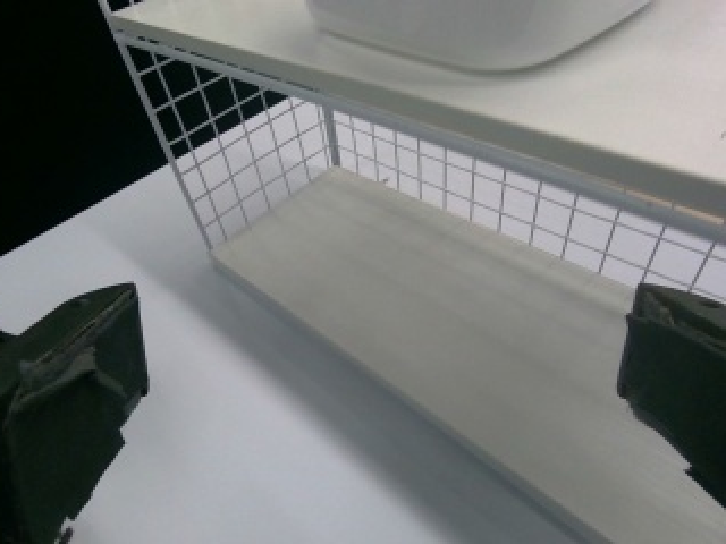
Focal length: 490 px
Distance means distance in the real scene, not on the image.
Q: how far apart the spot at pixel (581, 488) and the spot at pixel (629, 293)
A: They're about 13.7 centimetres apart.
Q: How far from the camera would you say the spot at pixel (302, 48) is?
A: 19.5 centimetres, roughly.
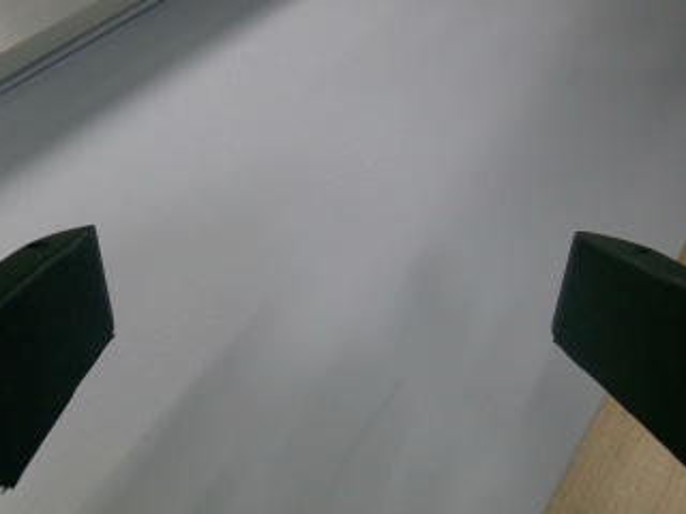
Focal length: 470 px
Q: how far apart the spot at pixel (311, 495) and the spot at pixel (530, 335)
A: They're about 7.8 centimetres apart.
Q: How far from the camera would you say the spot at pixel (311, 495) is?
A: 11.4 centimetres, roughly.
